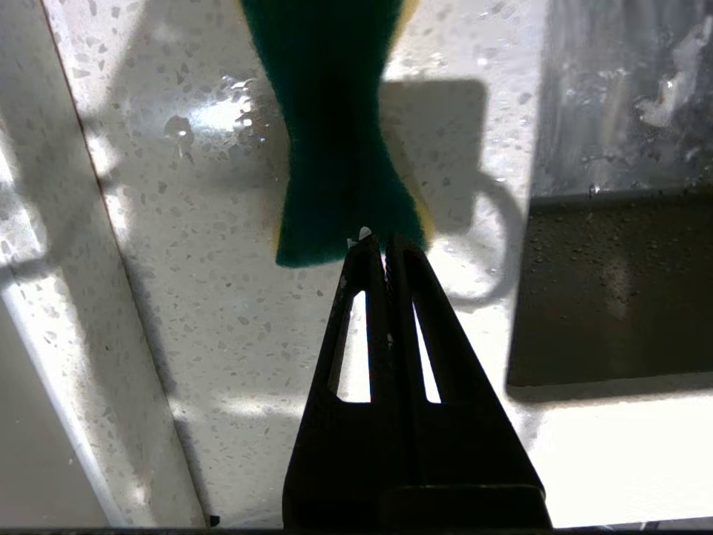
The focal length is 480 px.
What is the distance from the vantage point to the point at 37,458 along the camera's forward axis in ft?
0.442

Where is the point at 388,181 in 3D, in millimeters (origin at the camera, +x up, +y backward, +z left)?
(28, -161, -10)

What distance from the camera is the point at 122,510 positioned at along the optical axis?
6.45 inches

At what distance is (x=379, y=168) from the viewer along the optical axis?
160 millimetres

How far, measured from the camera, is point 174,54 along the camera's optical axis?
14.7cm

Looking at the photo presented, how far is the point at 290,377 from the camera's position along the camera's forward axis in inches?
8.17

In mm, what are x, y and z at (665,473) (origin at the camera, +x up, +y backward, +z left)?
(-109, -256, -163)

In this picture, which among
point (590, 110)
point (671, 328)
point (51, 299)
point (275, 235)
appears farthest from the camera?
point (590, 110)

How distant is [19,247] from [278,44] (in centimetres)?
9.3

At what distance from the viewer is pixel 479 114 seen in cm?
15.4

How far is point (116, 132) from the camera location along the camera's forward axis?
6.07 inches

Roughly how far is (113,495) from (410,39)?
7.00 inches

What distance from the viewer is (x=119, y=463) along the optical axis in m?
0.160

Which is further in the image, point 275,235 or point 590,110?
point 590,110

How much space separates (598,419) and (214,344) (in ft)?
0.600

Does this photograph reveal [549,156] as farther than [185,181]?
Yes

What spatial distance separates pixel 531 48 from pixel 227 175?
105 mm

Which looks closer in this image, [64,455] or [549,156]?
[64,455]

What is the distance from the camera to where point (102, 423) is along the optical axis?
0.497 feet

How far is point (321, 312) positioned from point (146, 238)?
0.072 m

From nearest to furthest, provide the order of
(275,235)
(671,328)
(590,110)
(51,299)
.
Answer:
(51,299) < (275,235) < (671,328) < (590,110)

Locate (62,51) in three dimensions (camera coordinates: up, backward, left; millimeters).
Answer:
(65, -142, 89)

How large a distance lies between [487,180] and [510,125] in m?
0.019
